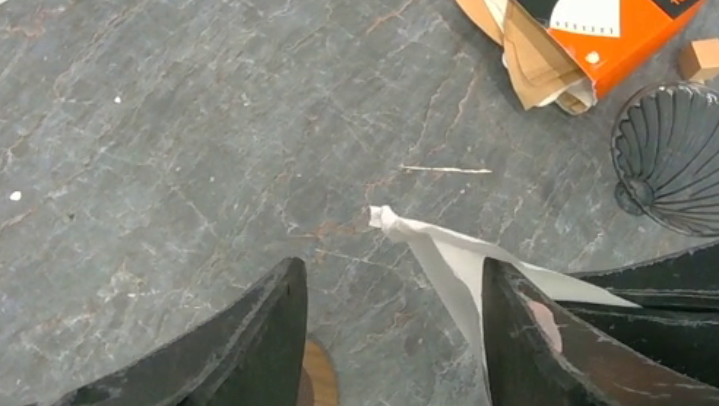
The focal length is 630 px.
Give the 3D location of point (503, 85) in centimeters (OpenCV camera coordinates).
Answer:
(11.6, -9.4, 49.8)

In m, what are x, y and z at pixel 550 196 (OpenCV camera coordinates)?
(0.145, -0.005, 0.472)

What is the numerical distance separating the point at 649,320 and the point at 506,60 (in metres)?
0.37

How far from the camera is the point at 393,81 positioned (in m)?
0.50

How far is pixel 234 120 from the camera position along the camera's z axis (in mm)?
482

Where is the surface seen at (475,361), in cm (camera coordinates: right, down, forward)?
(8.1, 11.0, 43.5)

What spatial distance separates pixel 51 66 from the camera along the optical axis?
49.1 centimetres

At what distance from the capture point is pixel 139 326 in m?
0.44

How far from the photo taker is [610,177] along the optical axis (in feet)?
1.57

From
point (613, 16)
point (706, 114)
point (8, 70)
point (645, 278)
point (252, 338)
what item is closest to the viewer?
point (252, 338)

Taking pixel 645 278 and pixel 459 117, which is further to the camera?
pixel 459 117

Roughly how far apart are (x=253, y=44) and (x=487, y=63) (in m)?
0.19

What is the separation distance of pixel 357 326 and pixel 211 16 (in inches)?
10.60

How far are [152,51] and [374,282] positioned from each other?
0.812 feet

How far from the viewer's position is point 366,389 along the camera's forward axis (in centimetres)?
42.8

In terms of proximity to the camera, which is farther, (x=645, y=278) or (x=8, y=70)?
(x=8, y=70)

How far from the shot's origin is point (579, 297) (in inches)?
6.21

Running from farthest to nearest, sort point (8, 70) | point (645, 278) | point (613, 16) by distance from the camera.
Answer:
point (8, 70), point (613, 16), point (645, 278)

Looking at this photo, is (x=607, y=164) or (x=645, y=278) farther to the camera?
(x=607, y=164)

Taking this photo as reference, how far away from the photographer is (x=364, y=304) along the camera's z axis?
1.459ft

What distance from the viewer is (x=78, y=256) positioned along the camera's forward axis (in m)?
0.45

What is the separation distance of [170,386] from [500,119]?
44.1 cm

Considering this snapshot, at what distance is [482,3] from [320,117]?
154mm
